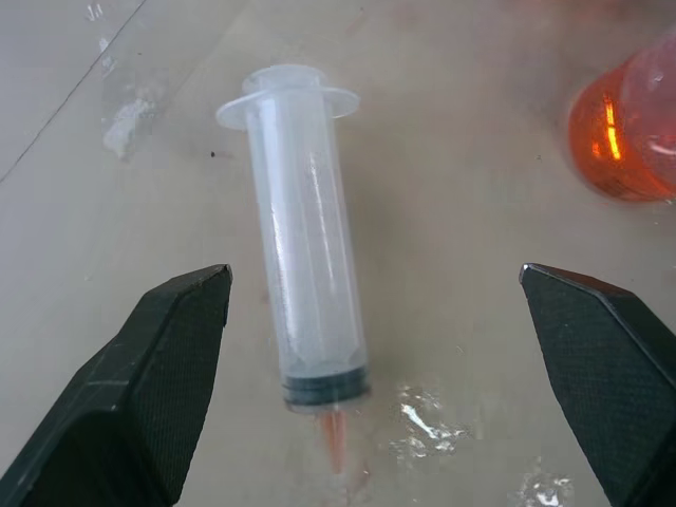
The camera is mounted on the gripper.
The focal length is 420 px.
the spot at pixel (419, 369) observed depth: 167 mm.
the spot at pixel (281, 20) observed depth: 185 mm.
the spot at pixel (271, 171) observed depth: 153 mm.
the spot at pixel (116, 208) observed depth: 175 mm.
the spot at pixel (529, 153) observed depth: 183 mm.
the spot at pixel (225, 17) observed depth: 184 mm.
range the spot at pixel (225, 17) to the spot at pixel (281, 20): 25 mm.
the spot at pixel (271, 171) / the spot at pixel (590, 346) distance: 115 mm.
